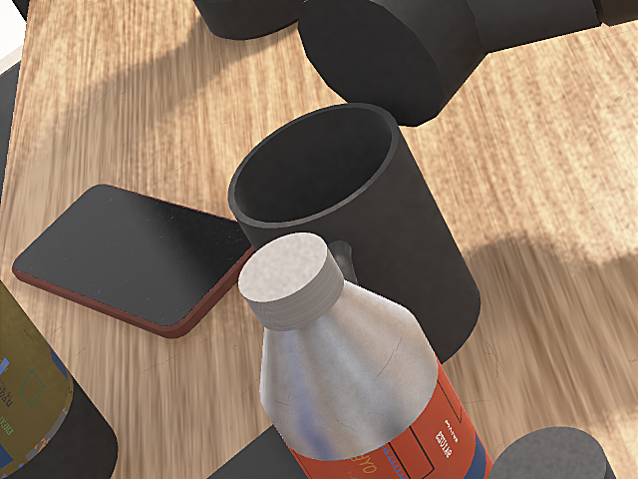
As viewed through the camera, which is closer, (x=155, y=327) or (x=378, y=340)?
(x=378, y=340)

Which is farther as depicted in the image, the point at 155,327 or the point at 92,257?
the point at 92,257

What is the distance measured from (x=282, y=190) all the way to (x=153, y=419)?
123 mm

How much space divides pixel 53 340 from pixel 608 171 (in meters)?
0.287

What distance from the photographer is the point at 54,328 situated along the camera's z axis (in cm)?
74.6

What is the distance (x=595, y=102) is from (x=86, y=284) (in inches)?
10.61

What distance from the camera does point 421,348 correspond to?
46.4 cm

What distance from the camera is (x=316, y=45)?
23.79 inches

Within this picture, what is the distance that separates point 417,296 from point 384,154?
6.5 cm

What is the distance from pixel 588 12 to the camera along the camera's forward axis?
1.888 ft

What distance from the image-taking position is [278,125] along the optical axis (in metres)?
0.801

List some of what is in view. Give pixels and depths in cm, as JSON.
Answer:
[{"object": "mug", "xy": [367, 226], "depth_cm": 56.1}, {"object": "phone", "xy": [138, 258], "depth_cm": 74.5}]

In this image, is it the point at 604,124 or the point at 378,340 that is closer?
the point at 378,340

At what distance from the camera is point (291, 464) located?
1.925ft

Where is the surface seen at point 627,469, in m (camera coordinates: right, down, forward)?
(0.110, 0.082, 0.525)

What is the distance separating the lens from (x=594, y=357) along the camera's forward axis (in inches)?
22.53

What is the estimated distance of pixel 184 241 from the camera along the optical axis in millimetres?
739

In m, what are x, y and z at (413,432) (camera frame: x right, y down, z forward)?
(0.030, 0.061, 0.463)
